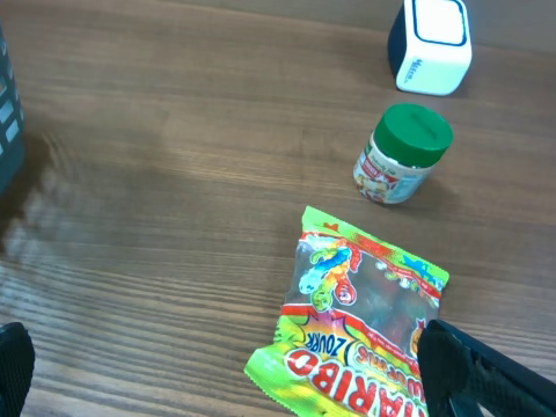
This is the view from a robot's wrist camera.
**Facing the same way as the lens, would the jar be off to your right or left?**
right

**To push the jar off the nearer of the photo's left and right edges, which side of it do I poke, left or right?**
left

